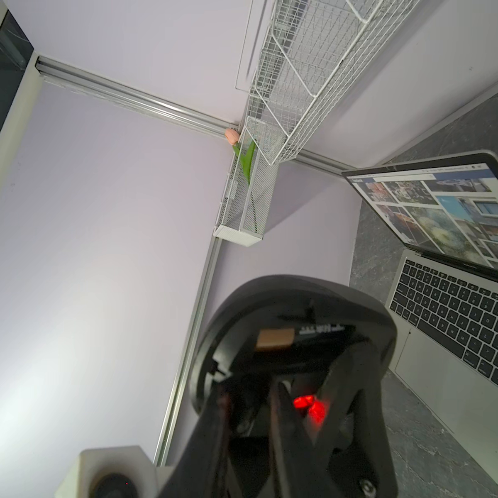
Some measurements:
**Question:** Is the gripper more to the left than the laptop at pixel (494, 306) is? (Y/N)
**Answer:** Y

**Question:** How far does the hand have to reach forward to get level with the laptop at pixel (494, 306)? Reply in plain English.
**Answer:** In the pointing direction, the distance still to close between the jaws and the laptop at pixel (494, 306) is 0.243 m.

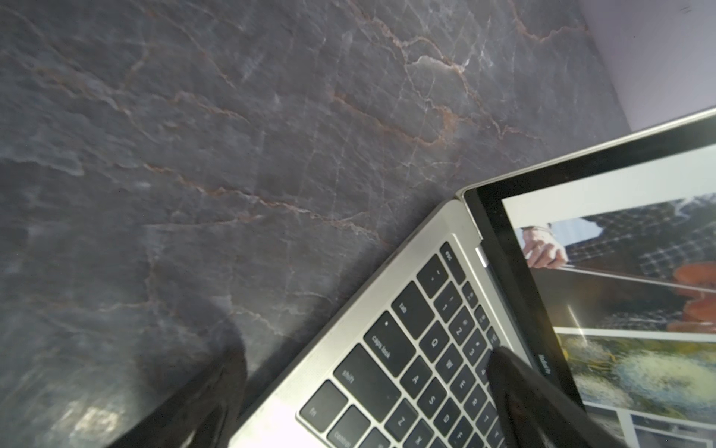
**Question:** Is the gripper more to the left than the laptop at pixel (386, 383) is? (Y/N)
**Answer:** Y

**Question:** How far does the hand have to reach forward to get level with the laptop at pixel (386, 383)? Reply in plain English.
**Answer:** In the pointing direction, the distance still to close between the jaws and the laptop at pixel (386, 383) is 0.012 m.

